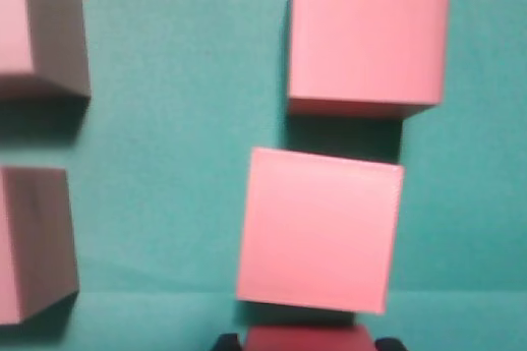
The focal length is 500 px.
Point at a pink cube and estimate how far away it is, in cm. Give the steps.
Position in the image: (30, 259)
Edges: (31, 168), (31, 314)
Apparent size = 314 - 168 = 146 px
Physical size ≈ 2.9 cm
Depth = focal length × physical size / apparent size = 500 × 2.9 / 146 = 9.9 cm
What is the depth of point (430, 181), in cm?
12.6
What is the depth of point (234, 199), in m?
0.123
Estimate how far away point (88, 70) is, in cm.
11.7
